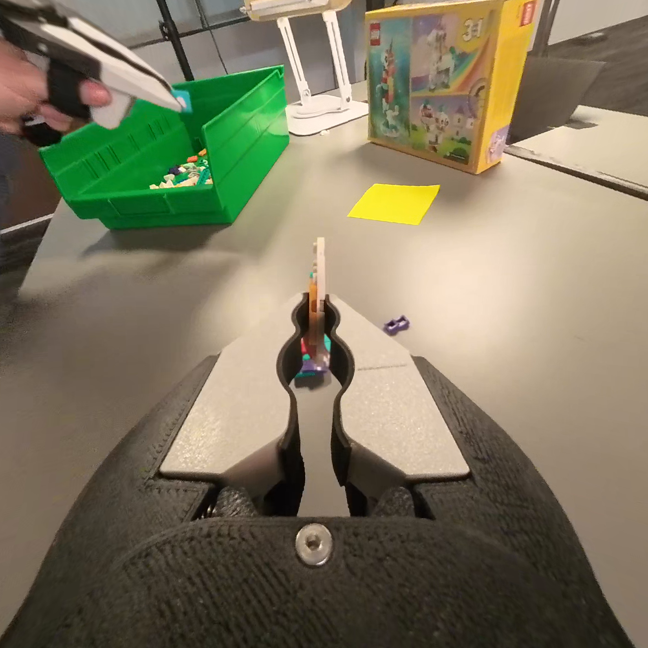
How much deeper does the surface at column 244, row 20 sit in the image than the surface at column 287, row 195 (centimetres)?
That's about 184 centimeters.
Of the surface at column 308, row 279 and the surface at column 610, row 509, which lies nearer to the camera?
Closer: the surface at column 610, row 509
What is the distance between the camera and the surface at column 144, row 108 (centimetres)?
47 centimeters from the camera.
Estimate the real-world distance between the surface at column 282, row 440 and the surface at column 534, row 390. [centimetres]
My estimate is 17 centimeters.
